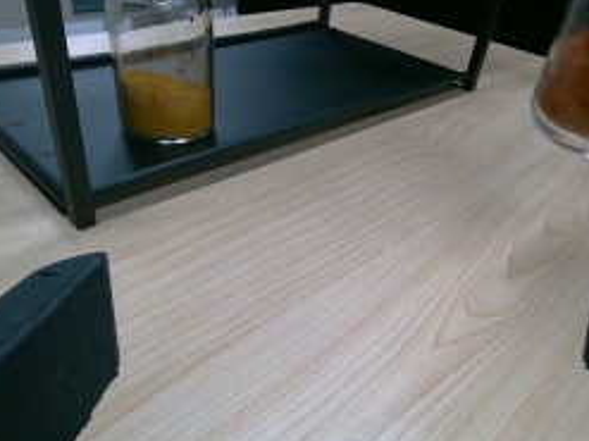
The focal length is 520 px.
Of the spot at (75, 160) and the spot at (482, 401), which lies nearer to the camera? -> The spot at (482, 401).
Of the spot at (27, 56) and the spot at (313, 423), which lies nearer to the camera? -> The spot at (313, 423).
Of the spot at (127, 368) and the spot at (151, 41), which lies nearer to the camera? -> The spot at (127, 368).
